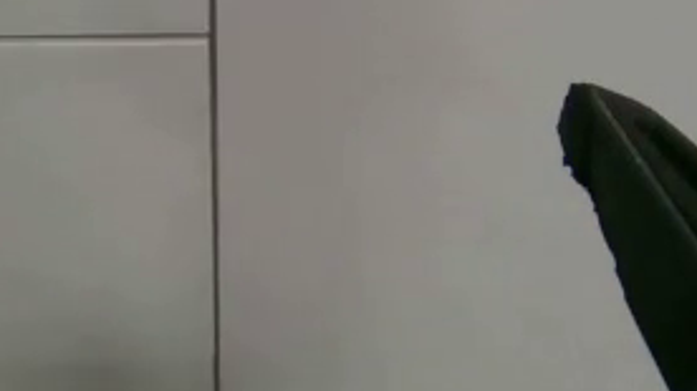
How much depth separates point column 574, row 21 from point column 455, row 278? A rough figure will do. Approx. 122 millimeters.
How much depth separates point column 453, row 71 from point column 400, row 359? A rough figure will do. Approx. 168 millimeters.
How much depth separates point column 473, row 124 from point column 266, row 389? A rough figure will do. Approx. 159 millimeters.
